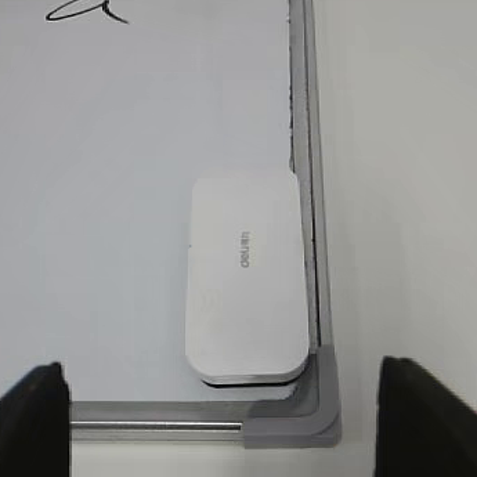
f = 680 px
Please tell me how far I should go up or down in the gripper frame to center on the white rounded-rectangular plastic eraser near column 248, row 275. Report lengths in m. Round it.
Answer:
Down 0.08m
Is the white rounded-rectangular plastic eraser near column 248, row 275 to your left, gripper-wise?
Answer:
Nope
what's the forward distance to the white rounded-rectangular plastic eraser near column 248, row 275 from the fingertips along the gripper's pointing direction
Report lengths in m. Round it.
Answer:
Approx. 0.23m
